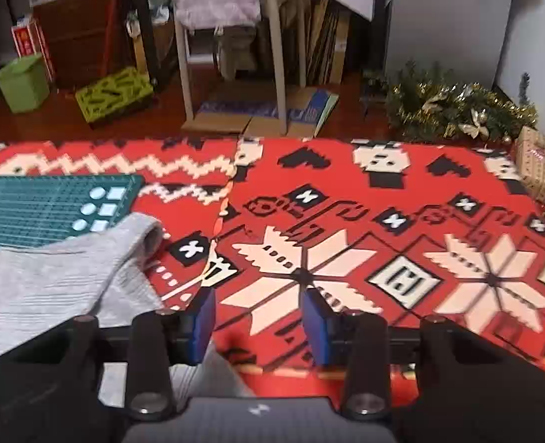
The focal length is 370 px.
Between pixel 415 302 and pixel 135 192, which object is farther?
pixel 135 192

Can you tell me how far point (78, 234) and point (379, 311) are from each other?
0.22 metres

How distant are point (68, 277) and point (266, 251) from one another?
0.13 metres

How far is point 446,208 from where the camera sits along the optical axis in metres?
0.27

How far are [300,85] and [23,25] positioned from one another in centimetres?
157.2

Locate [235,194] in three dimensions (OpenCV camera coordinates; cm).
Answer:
(-2.9, -2.1, 28.8)

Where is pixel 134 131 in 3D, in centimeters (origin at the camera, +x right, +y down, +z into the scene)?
(-51.4, -33.2, 129.7)

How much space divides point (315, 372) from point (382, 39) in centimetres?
139.3

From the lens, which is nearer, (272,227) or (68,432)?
(68,432)

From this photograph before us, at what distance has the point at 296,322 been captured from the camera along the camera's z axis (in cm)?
20.8

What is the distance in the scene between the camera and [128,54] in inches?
59.74

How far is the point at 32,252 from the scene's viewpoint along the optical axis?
0.23 meters

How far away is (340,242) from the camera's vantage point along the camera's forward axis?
249 millimetres

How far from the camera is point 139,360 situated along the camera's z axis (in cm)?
7.0

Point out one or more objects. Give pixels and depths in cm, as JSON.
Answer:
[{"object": "red patterned blanket", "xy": [422, 226], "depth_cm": 25.7}, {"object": "grey shirt", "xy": [24, 291], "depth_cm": 20.5}, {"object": "tinsel wreath", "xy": [457, 107], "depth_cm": 118.8}]

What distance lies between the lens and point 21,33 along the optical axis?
1.52 m

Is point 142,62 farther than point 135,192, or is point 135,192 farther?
point 142,62

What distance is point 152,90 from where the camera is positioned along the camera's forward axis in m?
1.38
